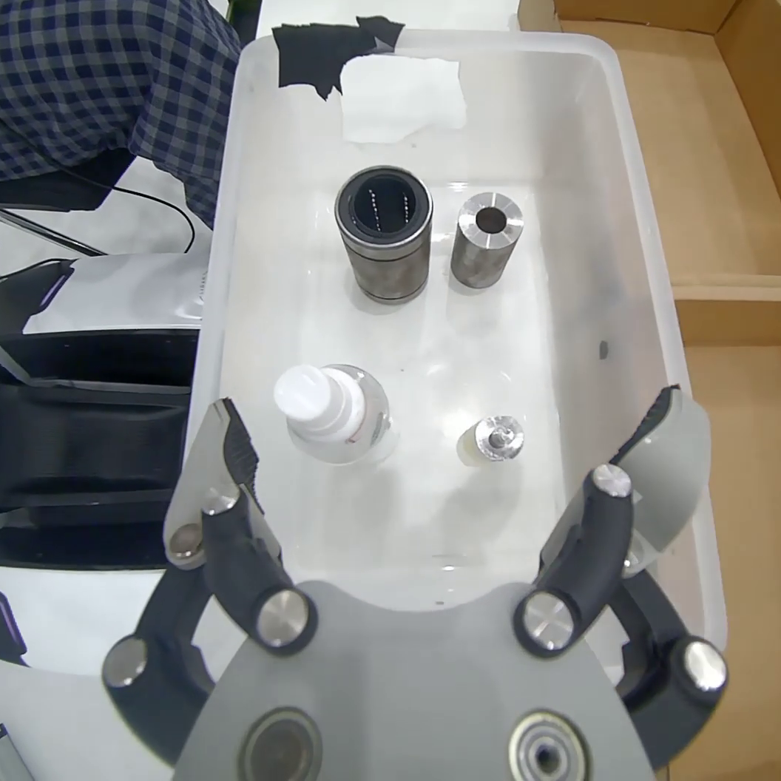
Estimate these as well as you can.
Need to know how long the steel bushing is before moving on. Report lengths in m. A rough figure will do. Answer in a sentence.
Physically, the steel bushing is about 0.06 meters in length.
How wide does the hand have to open to take the steel bushing, in m? A rough figure will do. Answer in a sentence.
For the steel bushing, the width is 0.04 meters.
Let me know the depth of the small metal stud. Report lengths in m. A rough figure will do. Answer in a sentence.
The small metal stud lies at roughly 0.18 meters from the camera.
From where this photo was taken, how far away is the black-bored bearing sleeve, in m? A rough figure will do. Answer in a sentence.
From where the picture was taken, the black-bored bearing sleeve is about 0.18 meters away.
how far between the steel bushing near x=488, y=239 and the small metal stud near x=492, y=439
Report lengths in m. A rough figure will do. Reply in plain English.
Straight-line distance, the steel bushing to the small metal stud: 0.11 meters.
